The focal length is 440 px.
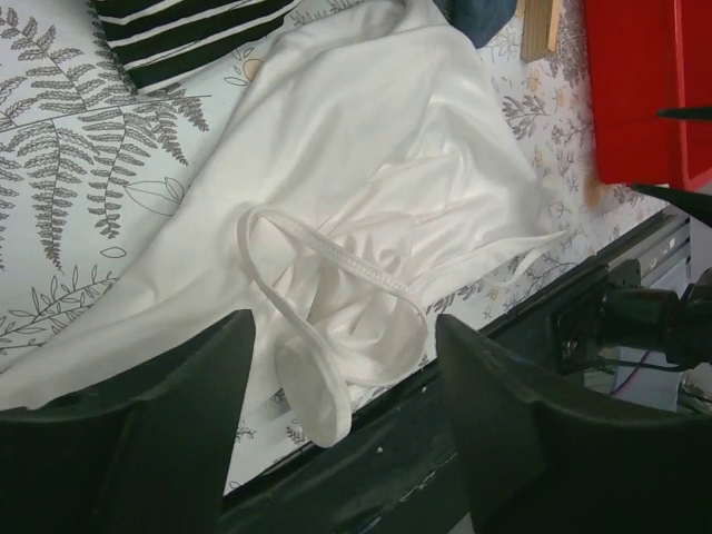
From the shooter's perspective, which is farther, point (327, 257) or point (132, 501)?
point (327, 257)

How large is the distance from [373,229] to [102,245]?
12.4 centimetres

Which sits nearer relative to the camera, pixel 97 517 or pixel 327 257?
pixel 97 517

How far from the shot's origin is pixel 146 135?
185mm

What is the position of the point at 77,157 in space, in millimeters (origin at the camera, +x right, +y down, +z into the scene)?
(-106, -45, 169)

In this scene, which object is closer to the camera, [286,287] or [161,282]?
[161,282]

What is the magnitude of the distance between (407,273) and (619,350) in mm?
371

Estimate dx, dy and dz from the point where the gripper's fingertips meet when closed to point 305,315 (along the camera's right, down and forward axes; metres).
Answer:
(-0.018, 0.003, 0.057)

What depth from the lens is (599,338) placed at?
0.452 meters

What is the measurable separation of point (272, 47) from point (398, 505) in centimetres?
28.8

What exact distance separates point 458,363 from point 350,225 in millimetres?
121

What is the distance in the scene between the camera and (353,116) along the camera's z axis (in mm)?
220

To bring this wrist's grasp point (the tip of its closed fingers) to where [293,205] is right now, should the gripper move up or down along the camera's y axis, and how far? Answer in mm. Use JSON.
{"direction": "up", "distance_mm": 49}

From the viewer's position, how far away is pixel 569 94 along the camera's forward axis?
0.405 metres

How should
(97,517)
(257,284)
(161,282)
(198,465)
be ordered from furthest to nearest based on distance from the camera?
(257,284)
(161,282)
(198,465)
(97,517)

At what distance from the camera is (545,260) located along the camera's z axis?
392mm

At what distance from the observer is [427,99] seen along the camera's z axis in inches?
9.96

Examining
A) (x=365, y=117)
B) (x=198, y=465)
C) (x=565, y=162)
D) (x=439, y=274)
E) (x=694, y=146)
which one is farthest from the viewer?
(x=694, y=146)

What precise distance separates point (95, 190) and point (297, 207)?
0.277 ft

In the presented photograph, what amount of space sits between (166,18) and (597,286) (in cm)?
44.9

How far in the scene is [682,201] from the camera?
0.274 m

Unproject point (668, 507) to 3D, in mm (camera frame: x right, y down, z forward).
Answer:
(34, 25, 46)

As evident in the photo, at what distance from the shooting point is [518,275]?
14.18 inches

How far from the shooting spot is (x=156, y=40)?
0.568ft

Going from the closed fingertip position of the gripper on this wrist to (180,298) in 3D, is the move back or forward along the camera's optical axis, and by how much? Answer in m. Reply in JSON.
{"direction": "forward", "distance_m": 0.027}

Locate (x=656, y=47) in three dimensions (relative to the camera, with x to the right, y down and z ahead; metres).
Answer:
(0.265, -0.192, 0.369)

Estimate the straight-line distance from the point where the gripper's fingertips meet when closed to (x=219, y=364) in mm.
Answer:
49
